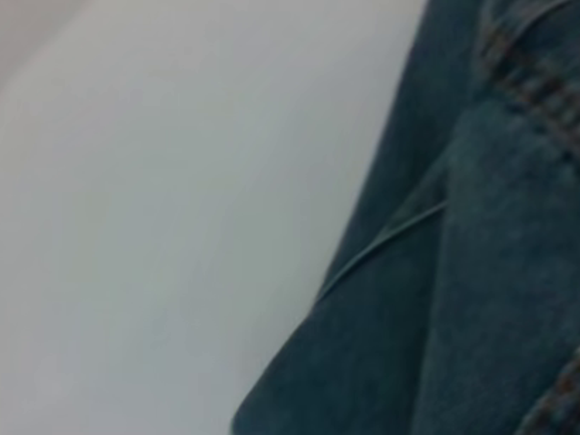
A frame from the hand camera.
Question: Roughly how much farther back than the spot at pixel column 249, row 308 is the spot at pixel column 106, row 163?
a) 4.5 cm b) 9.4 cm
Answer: a)

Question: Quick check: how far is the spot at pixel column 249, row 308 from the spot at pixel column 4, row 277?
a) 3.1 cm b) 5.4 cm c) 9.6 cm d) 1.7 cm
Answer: c)

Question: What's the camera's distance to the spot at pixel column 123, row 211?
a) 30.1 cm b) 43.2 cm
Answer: a)

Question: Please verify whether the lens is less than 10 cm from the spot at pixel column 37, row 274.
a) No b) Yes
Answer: a)

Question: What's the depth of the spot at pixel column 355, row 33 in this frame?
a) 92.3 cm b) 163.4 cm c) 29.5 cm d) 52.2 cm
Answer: c)

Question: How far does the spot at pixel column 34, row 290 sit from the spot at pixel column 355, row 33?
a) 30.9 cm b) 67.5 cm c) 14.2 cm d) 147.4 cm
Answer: c)

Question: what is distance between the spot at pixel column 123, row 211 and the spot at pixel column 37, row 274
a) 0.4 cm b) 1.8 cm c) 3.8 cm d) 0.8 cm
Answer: c)

